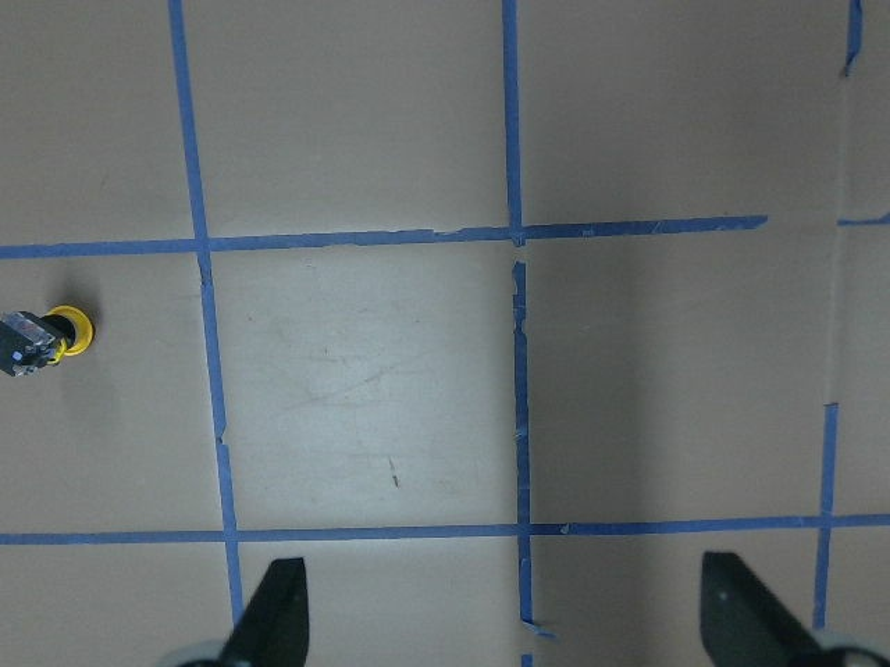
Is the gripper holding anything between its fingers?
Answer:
No, there is nothing between the gripper's fingers.
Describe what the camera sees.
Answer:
A pale, flat surface is marked with strips of blue tape that form a rough grid, with some strips broken or missing. A small black object with a round yellow end sits near the left edge. Two dark gripper fingers show at the bottom of the view.
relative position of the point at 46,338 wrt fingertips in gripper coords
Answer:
29.7 cm to the left, 2.4 cm up and 29.8 cm forward in the hand's frame.
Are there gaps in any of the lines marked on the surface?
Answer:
Yes, some of the lines have gaps in them.
